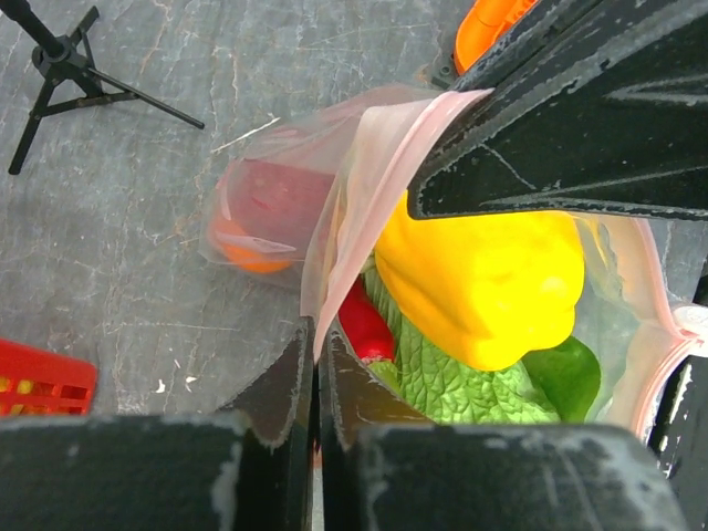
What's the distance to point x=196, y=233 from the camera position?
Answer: About 408mm.
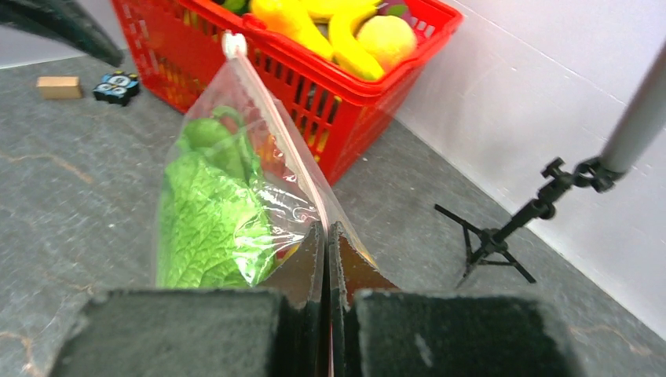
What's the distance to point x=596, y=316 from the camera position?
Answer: About 515mm.
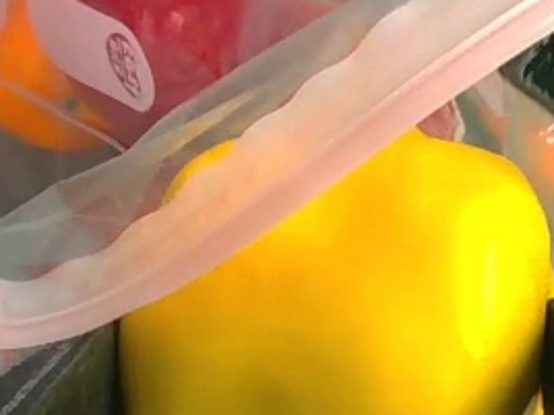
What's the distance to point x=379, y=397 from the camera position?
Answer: About 119mm.
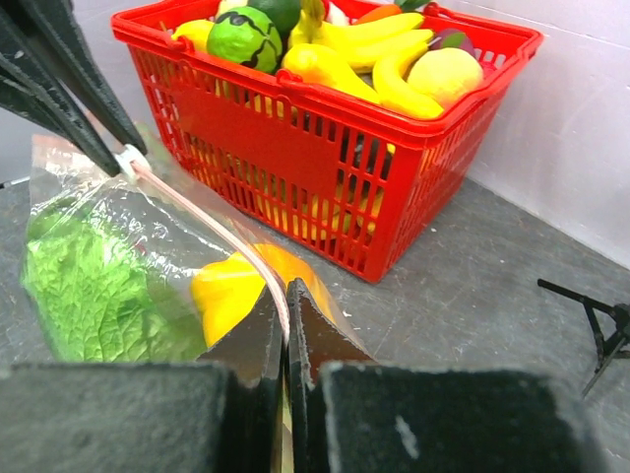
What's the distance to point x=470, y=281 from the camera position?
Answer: About 547mm.
